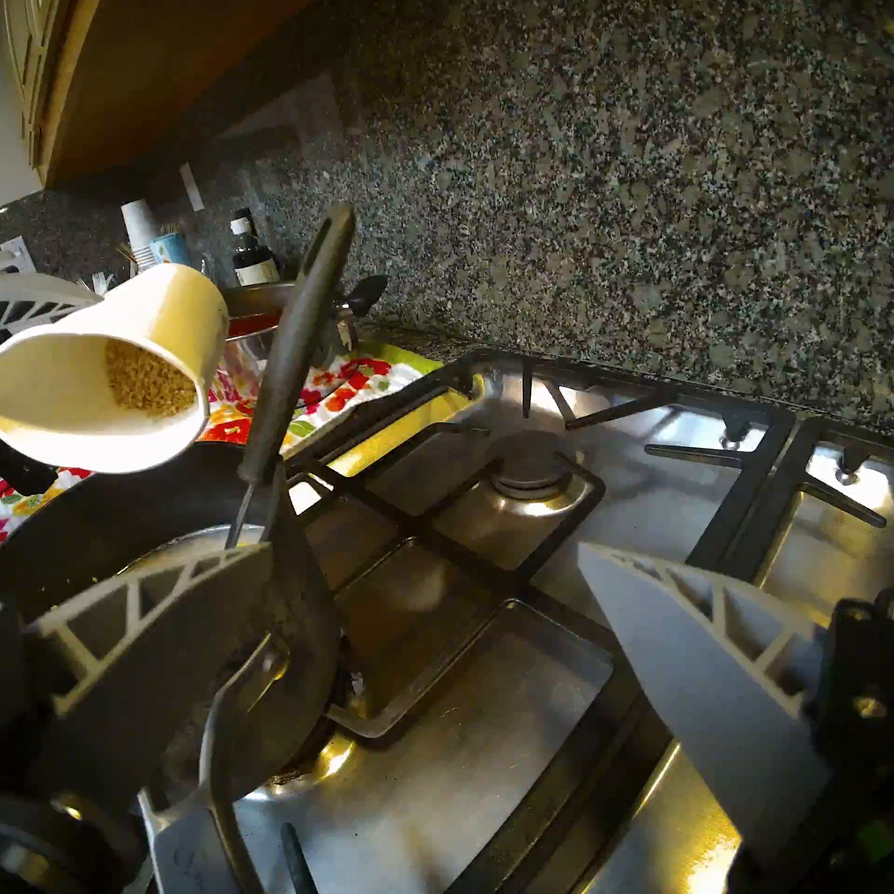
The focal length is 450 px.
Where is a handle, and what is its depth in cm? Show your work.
Pixel: (289, 360)
Edges: (247, 483), (342, 203)
Span in the image = √((342 − 247)² + (483 − 203)²) = 296 px
Actual span ≈ 12.3 cm
Depth = focal length × actual span / span in the image = 450 × 12.3 / 296 = 18.7 cm
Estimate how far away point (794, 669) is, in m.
0.06
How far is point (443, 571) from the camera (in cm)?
25.2
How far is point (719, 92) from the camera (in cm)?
27.4
